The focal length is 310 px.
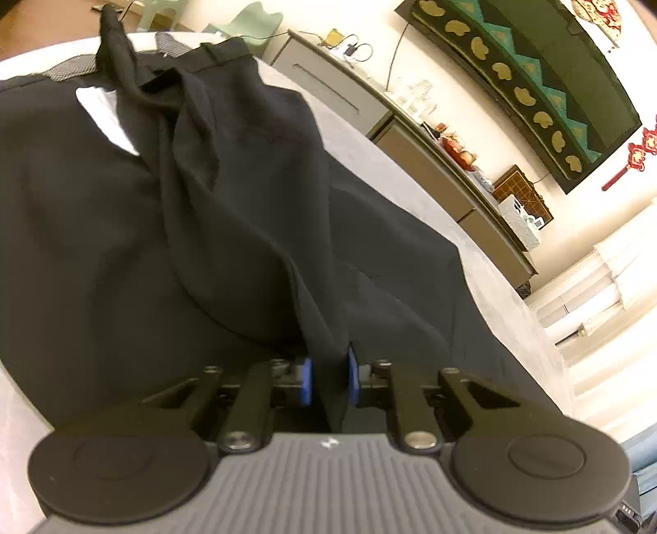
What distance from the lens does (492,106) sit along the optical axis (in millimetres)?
1389

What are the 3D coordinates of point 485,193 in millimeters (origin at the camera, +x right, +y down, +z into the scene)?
(825, -467, 1428)

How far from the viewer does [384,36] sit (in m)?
1.309

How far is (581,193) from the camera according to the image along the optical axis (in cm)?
149.0

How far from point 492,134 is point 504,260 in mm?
755

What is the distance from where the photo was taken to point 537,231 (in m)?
1.428

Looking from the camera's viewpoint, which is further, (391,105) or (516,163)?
(516,163)

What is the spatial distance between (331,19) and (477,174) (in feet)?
4.083

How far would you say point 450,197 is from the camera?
1.411 metres

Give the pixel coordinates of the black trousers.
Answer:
[230,197]

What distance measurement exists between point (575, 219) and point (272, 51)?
88.61 inches

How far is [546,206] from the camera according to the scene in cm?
161.6

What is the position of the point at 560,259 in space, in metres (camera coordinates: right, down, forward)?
(1.726, -0.172, 1.830)

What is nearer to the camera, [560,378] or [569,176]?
[560,378]

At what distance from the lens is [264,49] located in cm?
141.5

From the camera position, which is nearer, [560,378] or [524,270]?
[560,378]

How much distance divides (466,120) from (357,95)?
0.709 metres

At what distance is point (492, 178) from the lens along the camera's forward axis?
1.658m
